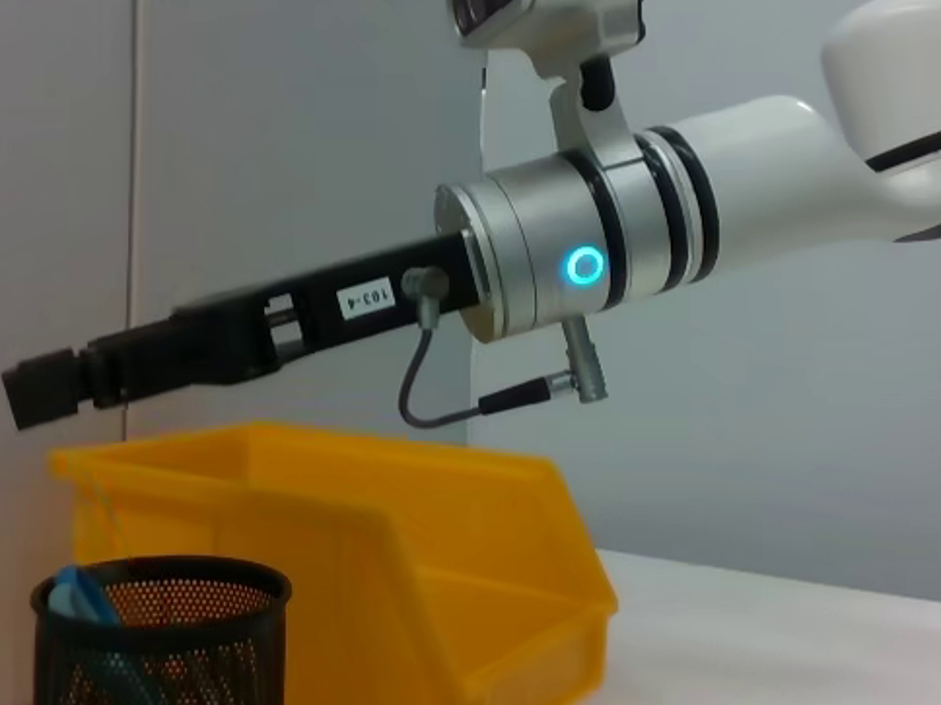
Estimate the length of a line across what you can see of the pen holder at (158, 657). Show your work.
Real span: about 7.6 cm
Opposite edges: (35, 653), (284, 653)
Span in pixels = 284 - 35 = 249 px
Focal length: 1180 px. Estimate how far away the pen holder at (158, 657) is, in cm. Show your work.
Depth = focal length * real span / span in pixels = 1180 * 7.6 / 249 = 36.0 cm
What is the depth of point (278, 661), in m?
0.38
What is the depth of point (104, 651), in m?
0.35
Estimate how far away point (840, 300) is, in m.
0.88
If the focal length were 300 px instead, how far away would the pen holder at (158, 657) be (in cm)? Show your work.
Depth = focal length * real span / span in pixels = 300 * 7.6 / 249 = 9.2 cm
